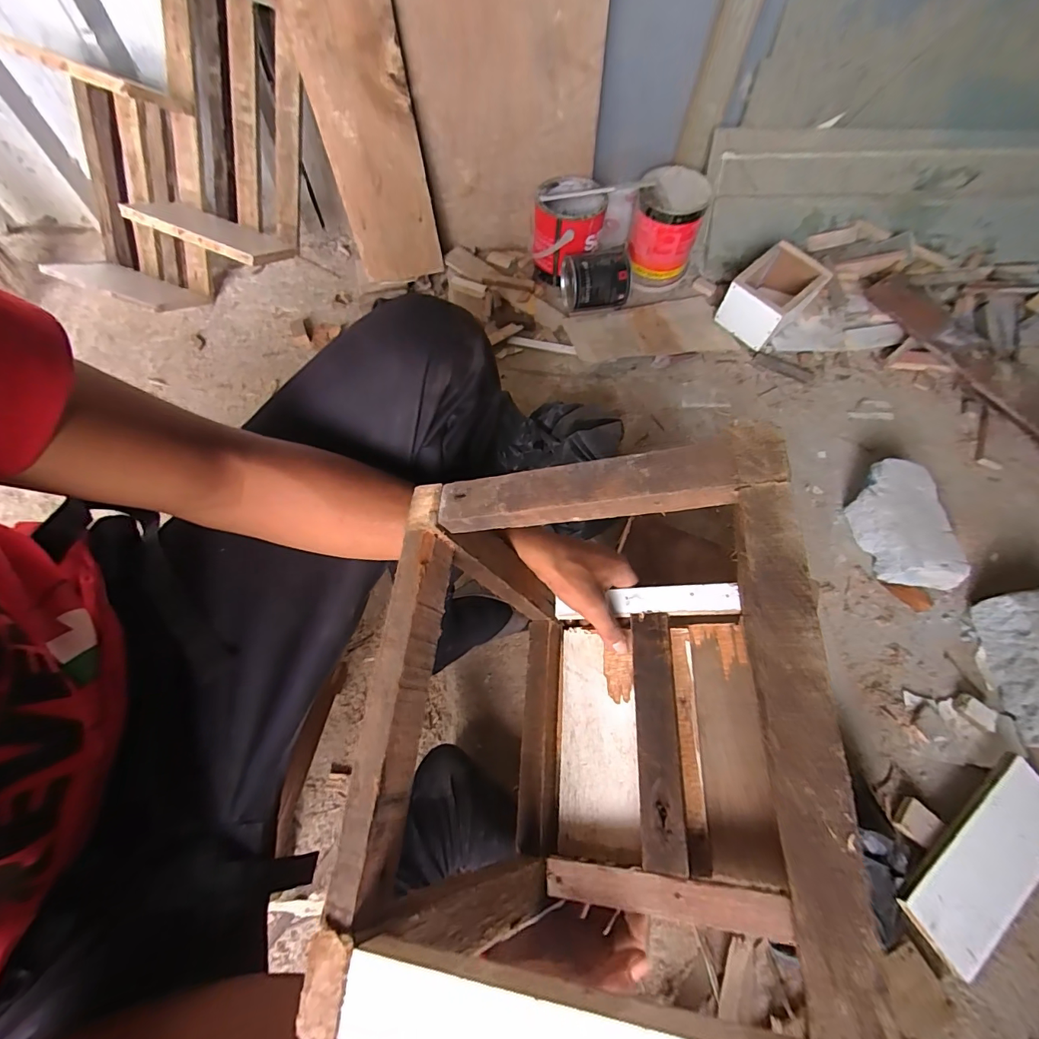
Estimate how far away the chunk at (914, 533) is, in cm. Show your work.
Edge pixels: (886, 459), (943, 592)
Actual size ≈ 24.3 cm
Apparent size = √((943 − 886)² + (592 − 459)²) = 145 px
Focal length ≈ 450 px
Depth = focal length × actual size / apparent size = 450 × 24.3 / 145 = 75.4 cm
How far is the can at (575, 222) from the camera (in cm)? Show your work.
Edge pixels: (575, 175), (554, 282)
Actual size ≈ 23.9 cm
Apparent size = √((575 − 554)² + (282 − 175)²) = 109 px
Depth = focal length × actual size / apparent size = 450 × 23.9 / 109 = 98.7 cm
